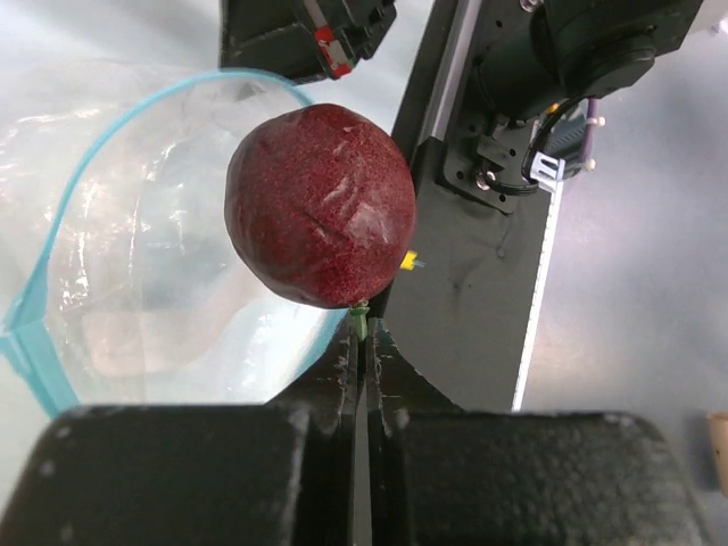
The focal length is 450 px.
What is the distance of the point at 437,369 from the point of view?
0.30m

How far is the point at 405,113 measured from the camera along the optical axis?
328 millimetres

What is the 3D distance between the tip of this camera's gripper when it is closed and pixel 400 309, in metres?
0.15

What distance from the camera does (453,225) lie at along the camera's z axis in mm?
319

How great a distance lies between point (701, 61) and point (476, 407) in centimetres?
47.4

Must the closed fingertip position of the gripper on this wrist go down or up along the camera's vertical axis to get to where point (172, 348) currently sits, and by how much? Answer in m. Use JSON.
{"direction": "down", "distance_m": 0.025}

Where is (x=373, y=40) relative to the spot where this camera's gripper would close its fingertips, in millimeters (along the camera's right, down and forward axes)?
(6, -118, 44)

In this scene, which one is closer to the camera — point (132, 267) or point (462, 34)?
point (132, 267)

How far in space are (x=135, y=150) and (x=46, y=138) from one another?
0.134 ft

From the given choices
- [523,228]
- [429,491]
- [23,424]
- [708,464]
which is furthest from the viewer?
[708,464]

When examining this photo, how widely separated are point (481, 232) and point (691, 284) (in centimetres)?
26.1

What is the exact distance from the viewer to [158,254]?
0.24 metres

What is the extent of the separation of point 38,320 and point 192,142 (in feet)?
0.40

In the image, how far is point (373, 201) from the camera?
10.7cm

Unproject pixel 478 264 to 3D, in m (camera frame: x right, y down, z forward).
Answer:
(0.083, -0.004, 0.323)

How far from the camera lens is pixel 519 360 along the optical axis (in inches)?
12.99

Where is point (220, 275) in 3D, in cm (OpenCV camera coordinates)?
(-8.2, 0.3, 25.4)

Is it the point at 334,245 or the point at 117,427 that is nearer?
the point at 117,427

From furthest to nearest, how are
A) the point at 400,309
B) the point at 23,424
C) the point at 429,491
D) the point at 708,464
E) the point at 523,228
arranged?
the point at 708,464 → the point at 523,228 → the point at 400,309 → the point at 23,424 → the point at 429,491

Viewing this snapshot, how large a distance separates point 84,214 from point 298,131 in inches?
6.90

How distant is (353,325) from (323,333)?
0.14 m

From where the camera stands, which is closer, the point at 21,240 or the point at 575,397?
the point at 21,240

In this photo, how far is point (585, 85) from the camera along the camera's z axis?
25.3 cm

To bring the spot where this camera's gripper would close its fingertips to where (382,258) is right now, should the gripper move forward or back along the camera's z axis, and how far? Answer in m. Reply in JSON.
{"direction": "back", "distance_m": 0.038}

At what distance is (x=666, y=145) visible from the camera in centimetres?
44.1

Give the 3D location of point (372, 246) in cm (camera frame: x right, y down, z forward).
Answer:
(0.2, -0.6, 10.8)

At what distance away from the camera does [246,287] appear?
26.0cm
